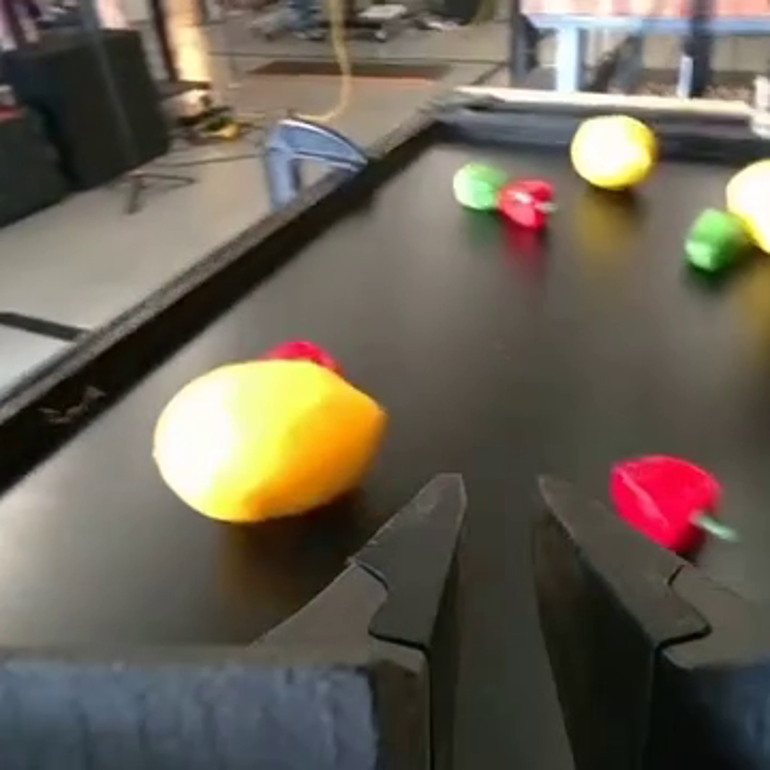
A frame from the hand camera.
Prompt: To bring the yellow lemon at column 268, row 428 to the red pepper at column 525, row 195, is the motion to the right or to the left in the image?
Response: Right

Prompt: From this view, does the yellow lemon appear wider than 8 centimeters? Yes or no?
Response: No

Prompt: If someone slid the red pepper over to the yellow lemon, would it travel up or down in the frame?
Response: Down

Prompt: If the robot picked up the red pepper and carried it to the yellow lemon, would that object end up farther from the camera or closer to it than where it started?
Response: Closer

